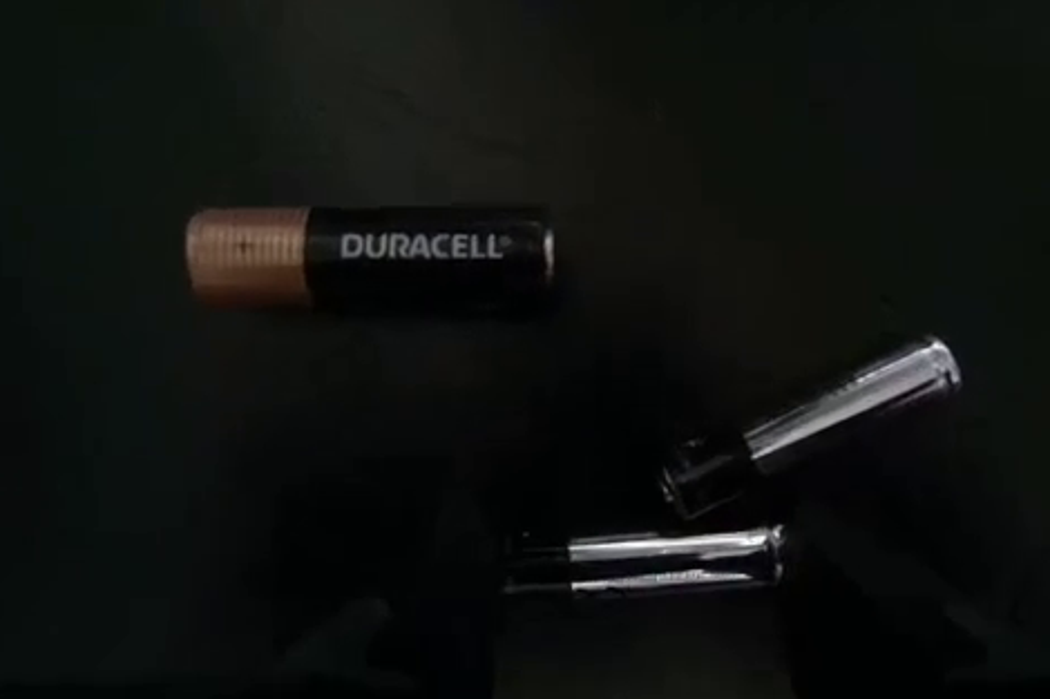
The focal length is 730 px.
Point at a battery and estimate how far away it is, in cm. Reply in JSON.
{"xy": [456, 257], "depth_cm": 9.3}
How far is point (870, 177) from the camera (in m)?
0.103
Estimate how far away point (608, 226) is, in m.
0.104
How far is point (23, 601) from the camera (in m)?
0.113
